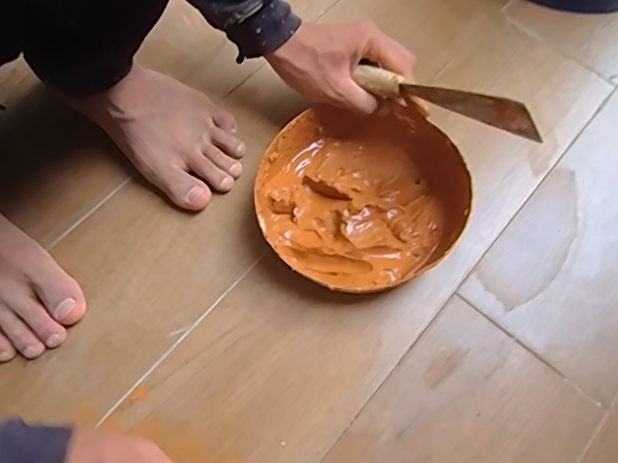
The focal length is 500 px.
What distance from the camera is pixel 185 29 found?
1.839ft

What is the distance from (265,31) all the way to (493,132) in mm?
252

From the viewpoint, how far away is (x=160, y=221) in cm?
46.6

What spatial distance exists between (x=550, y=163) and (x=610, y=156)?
66 millimetres

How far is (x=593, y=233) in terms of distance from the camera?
1.537 ft

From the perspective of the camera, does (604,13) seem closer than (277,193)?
No

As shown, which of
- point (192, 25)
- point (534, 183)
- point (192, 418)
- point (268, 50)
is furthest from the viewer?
point (192, 25)

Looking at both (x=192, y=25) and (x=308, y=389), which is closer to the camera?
(x=308, y=389)

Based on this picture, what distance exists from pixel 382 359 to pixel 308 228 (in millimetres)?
131

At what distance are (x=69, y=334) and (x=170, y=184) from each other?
6.09 inches

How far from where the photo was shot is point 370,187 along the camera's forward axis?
1.528ft

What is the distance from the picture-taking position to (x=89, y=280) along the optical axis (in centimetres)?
44.3

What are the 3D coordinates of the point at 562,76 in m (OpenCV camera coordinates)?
(0.278, -0.170, 0.547)

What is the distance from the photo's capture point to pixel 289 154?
18.89 inches

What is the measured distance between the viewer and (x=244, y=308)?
0.433 metres

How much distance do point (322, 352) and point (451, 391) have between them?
0.111 meters

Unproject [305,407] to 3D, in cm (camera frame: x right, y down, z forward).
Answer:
(-0.2, 14.2, 40.1)

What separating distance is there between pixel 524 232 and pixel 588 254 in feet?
0.197

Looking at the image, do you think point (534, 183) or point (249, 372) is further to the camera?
point (534, 183)

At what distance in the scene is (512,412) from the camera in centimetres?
40.4

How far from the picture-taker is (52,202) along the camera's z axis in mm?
463

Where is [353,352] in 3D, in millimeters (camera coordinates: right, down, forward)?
(37, 102, 417)

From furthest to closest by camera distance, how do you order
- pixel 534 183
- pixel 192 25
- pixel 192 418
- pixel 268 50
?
1. pixel 192 25
2. pixel 534 183
3. pixel 268 50
4. pixel 192 418
